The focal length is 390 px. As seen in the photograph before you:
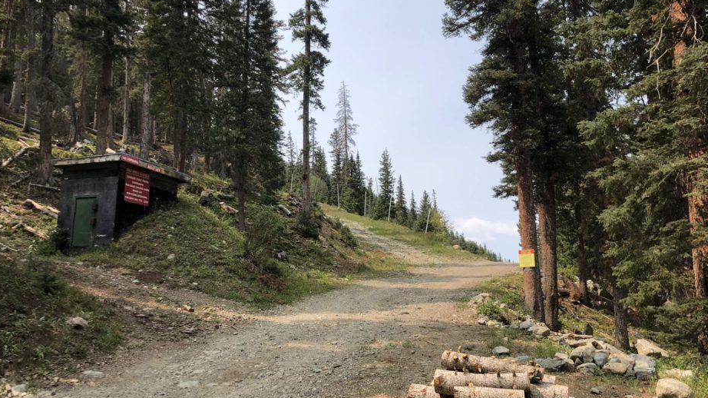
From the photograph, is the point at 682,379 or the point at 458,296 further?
the point at 458,296

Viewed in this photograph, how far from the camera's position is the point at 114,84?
35.4 meters

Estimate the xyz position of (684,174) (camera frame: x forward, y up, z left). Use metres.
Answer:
(7.35, 0.45, -6.24)

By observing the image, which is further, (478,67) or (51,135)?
(51,135)

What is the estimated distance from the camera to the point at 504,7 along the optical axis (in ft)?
40.0

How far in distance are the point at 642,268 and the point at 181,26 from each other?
25636mm

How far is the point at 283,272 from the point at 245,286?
9.01 ft

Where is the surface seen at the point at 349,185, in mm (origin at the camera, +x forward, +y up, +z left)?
(73846, 2515, 974)

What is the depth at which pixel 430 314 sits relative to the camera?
11.8 metres

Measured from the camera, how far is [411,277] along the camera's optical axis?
21289 mm

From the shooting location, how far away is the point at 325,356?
7837 millimetres

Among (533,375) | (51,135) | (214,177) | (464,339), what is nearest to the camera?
(533,375)

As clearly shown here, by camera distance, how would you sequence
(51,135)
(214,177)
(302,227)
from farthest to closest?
1. (214,177)
2. (302,227)
3. (51,135)

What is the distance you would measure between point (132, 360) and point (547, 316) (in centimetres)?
1367

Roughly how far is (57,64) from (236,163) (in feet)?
32.7

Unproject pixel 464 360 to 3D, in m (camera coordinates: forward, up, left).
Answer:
(5.43, -2.28, -1.55)

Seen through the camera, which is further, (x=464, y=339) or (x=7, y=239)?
(x=7, y=239)

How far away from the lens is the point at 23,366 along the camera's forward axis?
6.20 m

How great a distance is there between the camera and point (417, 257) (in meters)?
31.9

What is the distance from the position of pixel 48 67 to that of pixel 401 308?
19.8 metres

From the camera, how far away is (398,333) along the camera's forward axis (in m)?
9.52

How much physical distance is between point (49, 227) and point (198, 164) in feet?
66.6

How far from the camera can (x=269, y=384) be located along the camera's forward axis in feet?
21.0
